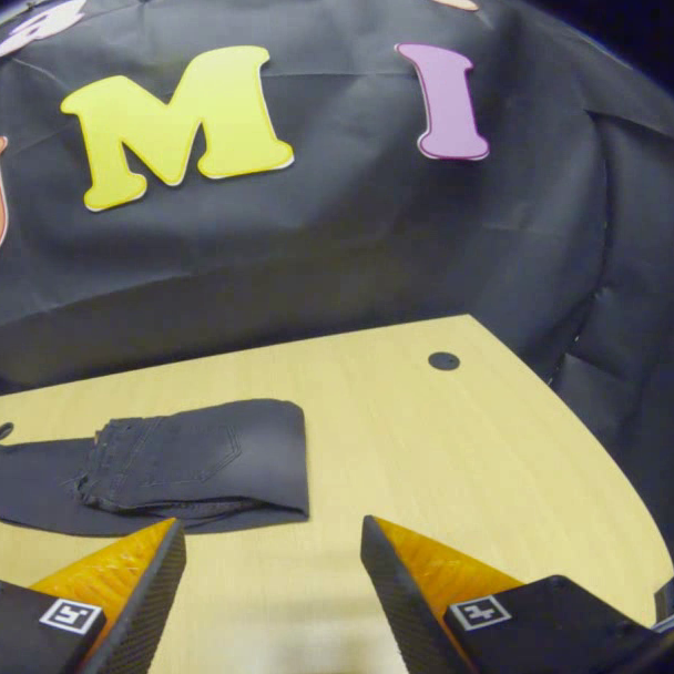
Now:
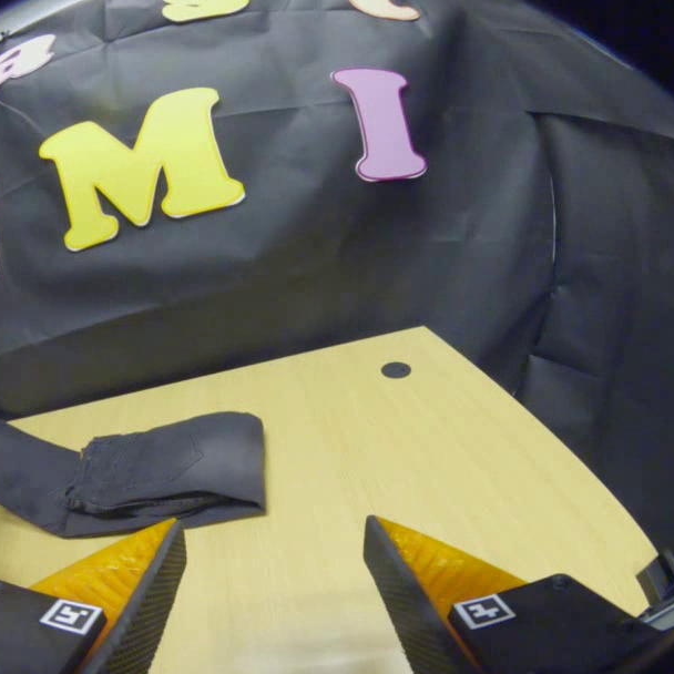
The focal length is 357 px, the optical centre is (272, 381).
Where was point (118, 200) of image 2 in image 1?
[148, 157]
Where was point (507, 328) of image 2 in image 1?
[551, 325]
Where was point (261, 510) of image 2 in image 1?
[303, 516]
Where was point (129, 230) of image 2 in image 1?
[159, 189]
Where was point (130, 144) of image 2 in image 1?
[165, 99]
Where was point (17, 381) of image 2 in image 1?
[26, 352]
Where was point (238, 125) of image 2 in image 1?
[290, 87]
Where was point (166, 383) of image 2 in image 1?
[191, 359]
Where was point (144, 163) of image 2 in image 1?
[181, 119]
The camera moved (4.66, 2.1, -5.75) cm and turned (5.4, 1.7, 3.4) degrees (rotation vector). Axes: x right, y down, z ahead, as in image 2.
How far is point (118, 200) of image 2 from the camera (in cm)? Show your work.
In image 1: (148, 157)
Lens distortion: too large to triangulate
Estimated depth: about 52.6 cm
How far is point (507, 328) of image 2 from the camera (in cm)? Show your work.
In image 1: (551, 325)
Lens distortion: too large to triangulate
Estimated depth: about 76.4 cm
